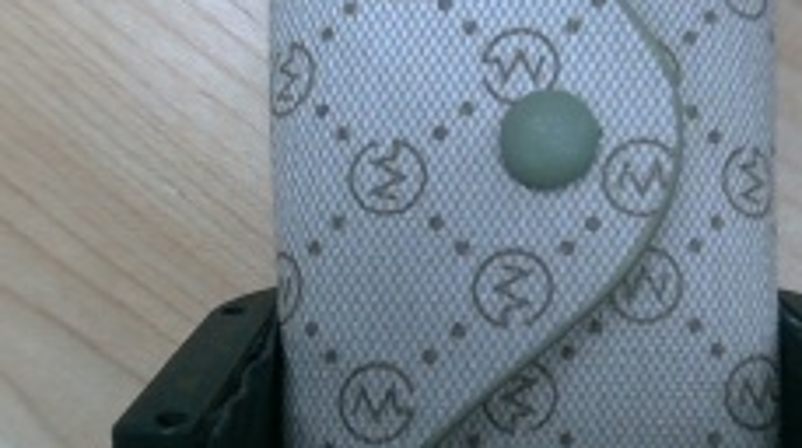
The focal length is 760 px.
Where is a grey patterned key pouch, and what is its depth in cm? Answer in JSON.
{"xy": [520, 15], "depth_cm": 7.3}
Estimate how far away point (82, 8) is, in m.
0.117
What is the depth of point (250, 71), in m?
0.117
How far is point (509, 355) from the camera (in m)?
0.073
